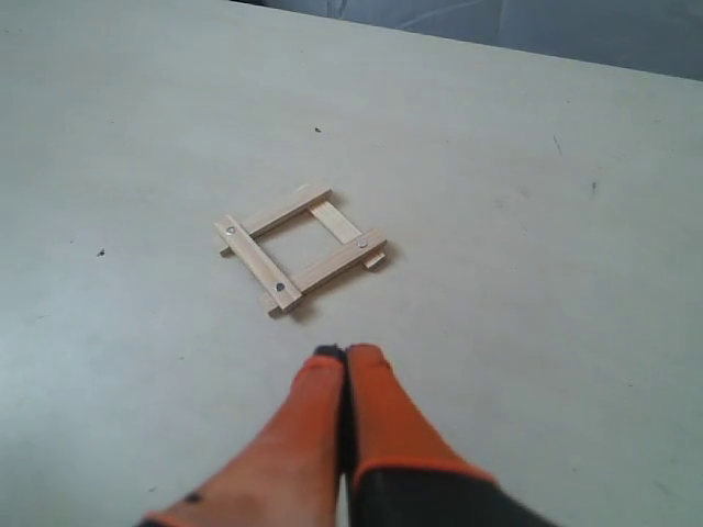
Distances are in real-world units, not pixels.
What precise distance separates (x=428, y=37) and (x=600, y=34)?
0.697 feet

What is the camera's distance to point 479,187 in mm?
482

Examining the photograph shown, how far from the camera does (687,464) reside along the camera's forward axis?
0.326 meters

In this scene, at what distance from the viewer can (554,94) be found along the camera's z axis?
1.812 ft

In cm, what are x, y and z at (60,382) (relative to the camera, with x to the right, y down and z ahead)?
(-20.9, 10.3, 39.5)

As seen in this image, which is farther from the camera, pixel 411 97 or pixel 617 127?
pixel 411 97

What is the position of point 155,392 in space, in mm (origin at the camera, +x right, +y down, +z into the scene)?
(-137, 107, 384)

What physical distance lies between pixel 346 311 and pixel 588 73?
37.4 centimetres

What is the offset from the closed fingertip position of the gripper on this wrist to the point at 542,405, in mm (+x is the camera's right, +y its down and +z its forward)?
(126, 76, 235)

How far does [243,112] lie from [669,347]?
442 mm

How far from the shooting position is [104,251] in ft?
1.541

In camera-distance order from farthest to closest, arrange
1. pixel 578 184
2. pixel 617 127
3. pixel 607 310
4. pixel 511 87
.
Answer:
pixel 511 87, pixel 617 127, pixel 578 184, pixel 607 310

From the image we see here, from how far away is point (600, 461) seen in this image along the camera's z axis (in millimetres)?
331

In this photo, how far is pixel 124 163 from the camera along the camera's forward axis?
0.541 meters

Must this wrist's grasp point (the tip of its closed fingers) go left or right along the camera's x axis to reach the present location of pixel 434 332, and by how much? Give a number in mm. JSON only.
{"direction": "right", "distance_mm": 62}

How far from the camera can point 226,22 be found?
27.47 inches

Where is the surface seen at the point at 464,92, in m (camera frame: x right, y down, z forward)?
(0.119, -0.154, 0.567)

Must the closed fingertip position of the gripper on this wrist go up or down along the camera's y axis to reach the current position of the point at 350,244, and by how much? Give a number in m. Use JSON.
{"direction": "up", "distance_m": 0.029}

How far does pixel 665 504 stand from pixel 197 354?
1.030 ft

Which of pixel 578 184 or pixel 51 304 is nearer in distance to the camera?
pixel 51 304

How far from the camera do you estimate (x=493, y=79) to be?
576 mm

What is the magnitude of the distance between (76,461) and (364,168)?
1.064 feet

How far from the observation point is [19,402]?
0.388m

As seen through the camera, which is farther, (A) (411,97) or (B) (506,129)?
(A) (411,97)

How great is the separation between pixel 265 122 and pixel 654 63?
18.49 inches

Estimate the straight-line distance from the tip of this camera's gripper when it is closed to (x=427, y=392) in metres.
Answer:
0.263

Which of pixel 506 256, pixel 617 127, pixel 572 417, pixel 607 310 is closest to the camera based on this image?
pixel 572 417
